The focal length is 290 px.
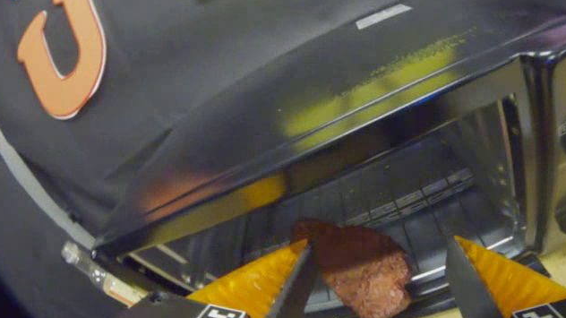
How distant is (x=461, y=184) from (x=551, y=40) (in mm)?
174

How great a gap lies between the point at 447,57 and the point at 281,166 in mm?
73

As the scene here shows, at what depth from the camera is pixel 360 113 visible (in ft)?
0.289

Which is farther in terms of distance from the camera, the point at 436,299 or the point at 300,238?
the point at 300,238

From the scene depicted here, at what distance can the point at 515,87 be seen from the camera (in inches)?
2.62

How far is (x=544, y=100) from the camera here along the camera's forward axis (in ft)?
0.210

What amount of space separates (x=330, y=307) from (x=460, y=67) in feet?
0.682

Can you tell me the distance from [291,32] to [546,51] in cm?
39.7

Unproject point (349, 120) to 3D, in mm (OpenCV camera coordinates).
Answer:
(21, -14, 88)

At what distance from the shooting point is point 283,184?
9.6 cm

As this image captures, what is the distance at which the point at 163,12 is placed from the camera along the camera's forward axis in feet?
1.317

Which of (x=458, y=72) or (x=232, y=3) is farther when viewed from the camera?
(x=232, y=3)

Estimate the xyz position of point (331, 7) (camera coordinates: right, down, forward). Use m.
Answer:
(0.057, -0.259, 0.375)

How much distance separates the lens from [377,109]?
0.083 meters

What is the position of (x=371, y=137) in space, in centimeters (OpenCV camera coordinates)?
(2.6, -0.7, 8.3)

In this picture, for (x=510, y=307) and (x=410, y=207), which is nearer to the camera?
(x=510, y=307)

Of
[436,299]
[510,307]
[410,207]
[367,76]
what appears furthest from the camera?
[410,207]

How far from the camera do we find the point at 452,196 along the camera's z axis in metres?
0.201

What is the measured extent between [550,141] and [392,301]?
0.449 ft

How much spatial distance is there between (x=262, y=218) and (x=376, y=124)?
259 millimetres

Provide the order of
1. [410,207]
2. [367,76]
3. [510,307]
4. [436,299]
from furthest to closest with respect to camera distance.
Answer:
[410,207], [436,299], [367,76], [510,307]

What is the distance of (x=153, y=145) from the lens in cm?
50.9

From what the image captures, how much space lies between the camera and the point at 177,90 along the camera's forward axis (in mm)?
460
